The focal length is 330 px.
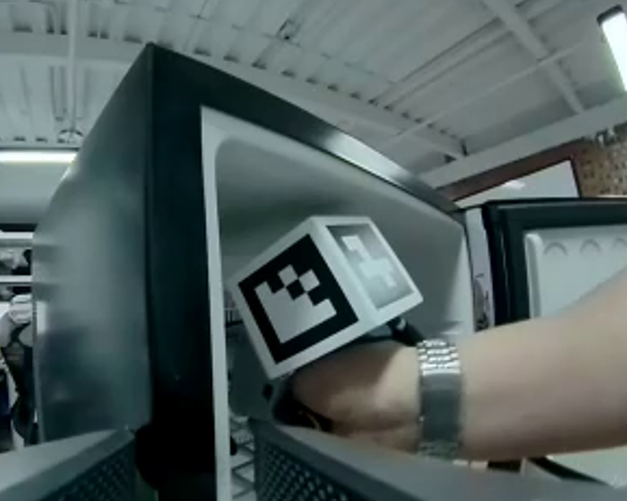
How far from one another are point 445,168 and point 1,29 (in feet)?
15.485

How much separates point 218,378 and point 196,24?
2.408m

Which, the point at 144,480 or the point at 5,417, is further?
the point at 5,417

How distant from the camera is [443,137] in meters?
3.971

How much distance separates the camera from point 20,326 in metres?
1.162

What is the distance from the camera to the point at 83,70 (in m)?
1.877

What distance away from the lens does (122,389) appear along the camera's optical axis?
3.52 inches

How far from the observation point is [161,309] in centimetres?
8.7

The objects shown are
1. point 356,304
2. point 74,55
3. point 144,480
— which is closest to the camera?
point 144,480

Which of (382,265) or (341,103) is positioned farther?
(341,103)

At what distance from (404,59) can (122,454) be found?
308.5cm

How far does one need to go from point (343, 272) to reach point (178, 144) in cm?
9.8

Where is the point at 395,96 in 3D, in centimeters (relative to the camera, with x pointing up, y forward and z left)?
(142.9, 309.2, -83.1)

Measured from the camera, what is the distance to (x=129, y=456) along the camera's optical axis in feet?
0.285

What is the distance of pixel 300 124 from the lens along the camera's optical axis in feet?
0.520

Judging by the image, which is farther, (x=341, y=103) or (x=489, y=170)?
(x=489, y=170)

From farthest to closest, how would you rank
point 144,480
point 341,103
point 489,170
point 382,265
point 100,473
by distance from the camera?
point 489,170, point 341,103, point 382,265, point 144,480, point 100,473

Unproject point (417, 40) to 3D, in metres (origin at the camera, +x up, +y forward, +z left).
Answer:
(1.552, 2.355, -0.867)

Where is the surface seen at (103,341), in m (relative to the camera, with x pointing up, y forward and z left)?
(-0.033, 0.097, 0.073)

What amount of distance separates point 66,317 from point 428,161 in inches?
187.83

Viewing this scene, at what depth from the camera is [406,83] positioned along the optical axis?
2911 millimetres

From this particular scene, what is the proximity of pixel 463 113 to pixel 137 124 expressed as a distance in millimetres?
4069

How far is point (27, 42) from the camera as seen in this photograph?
1353mm
